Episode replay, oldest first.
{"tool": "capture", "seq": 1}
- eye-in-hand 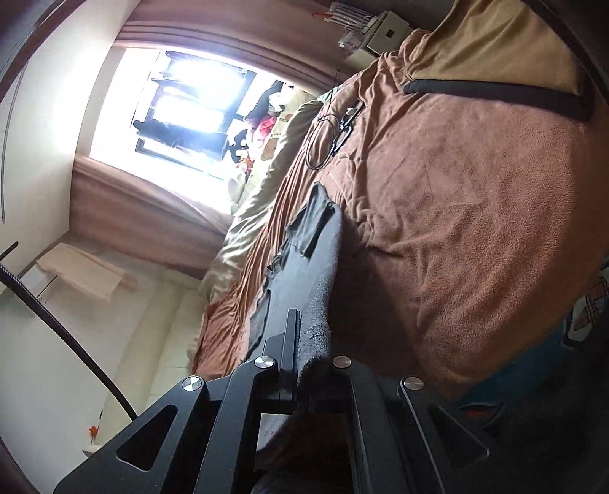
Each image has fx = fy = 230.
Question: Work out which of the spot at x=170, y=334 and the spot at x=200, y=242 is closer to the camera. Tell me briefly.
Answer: The spot at x=170, y=334 is nearer the lens.

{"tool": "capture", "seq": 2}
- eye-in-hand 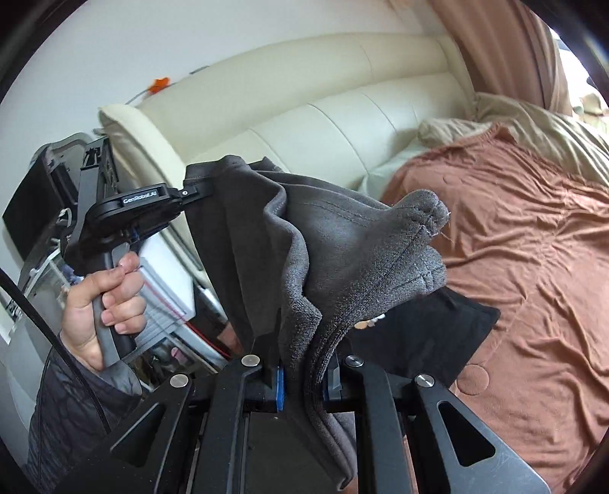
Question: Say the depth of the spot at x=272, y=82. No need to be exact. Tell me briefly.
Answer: 0.6m, roughly.

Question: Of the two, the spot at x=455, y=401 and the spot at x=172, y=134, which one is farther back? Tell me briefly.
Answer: Farther: the spot at x=172, y=134

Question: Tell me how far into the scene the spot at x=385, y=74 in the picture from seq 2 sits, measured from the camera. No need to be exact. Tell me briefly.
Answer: Looks like 0.8m.

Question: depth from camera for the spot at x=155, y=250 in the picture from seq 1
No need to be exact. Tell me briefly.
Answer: The depth is 1.8m.

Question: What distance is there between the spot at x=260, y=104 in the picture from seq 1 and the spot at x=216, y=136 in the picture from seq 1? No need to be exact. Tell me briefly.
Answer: The distance is about 0.5m.

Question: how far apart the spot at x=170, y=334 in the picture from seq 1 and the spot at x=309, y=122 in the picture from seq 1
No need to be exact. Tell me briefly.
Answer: 1.6m

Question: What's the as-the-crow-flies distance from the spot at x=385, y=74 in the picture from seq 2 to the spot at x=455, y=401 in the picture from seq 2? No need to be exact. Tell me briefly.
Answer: Best guess: 1.1m.

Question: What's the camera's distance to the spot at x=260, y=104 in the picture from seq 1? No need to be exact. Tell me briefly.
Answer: 1.7m from the camera.

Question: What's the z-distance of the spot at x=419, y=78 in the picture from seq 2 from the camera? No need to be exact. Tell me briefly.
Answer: I'd say 0.8m.

